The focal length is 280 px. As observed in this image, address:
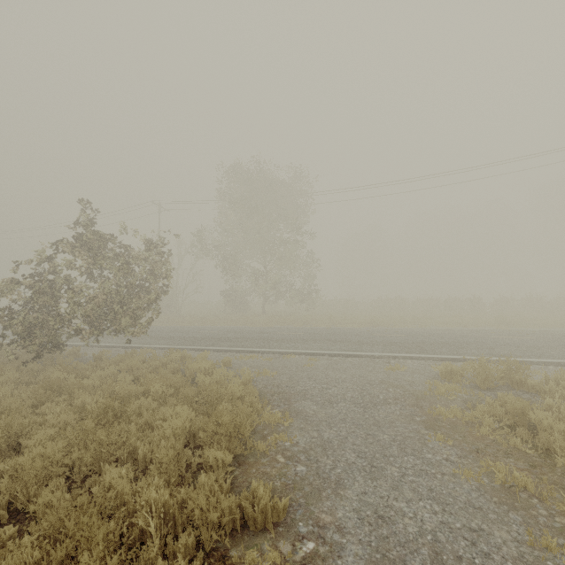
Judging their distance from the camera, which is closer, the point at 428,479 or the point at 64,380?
the point at 428,479

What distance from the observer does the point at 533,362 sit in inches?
350

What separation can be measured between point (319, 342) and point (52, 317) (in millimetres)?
10141

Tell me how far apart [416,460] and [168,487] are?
3.80m

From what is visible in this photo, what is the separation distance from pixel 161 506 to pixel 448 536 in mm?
3273

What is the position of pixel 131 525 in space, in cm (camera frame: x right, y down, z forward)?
(-176, 284, 331)

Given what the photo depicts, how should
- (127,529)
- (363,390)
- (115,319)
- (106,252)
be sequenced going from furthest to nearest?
(106,252)
(115,319)
(363,390)
(127,529)

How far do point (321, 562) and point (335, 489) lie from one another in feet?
3.63

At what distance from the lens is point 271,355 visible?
11257 millimetres

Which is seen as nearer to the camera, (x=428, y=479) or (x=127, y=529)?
(x=127, y=529)

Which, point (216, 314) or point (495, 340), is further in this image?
point (216, 314)

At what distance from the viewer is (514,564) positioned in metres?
2.81

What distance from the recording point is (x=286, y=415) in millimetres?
6222

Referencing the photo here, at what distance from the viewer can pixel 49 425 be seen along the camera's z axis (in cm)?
546

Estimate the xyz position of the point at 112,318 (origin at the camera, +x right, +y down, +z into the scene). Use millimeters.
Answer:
(-6309, 1338, 10548)

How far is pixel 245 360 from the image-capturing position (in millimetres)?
10617

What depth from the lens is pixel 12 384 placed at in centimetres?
729

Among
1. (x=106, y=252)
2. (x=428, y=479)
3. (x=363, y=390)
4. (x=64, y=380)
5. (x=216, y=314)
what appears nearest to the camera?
(x=428, y=479)

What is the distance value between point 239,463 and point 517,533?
362cm

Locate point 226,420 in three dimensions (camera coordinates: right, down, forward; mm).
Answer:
(-923, 2264, 4656)

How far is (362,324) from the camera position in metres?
19.1

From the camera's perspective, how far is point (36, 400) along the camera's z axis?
6688 millimetres
